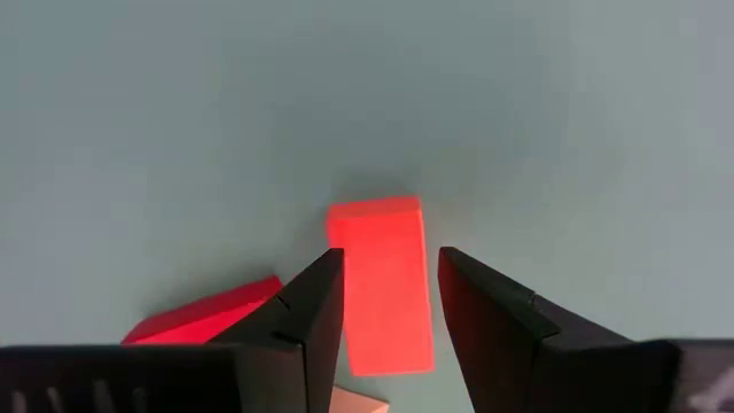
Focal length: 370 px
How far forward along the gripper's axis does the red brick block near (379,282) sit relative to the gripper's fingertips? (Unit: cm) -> 0.9 centimeters
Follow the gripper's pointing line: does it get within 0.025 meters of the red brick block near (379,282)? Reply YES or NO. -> YES
